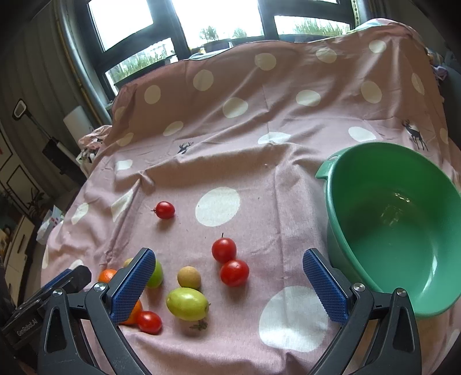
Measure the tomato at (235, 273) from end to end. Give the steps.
True span: about 2.9 cm
Edge pixels: (219, 273), (249, 273)
Span in the image = 249 - 219 = 30 px
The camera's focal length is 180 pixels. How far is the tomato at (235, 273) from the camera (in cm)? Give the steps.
Depth = focal length * true span / span in the image = 180 * 2.9 / 30 = 17.4 cm
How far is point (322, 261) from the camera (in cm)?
8.7
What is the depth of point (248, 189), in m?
0.263
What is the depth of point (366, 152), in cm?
16.3
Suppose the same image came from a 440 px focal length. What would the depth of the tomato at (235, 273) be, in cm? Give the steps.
Depth = focal length * true span / span in the image = 440 * 2.9 / 30 = 42.5 cm
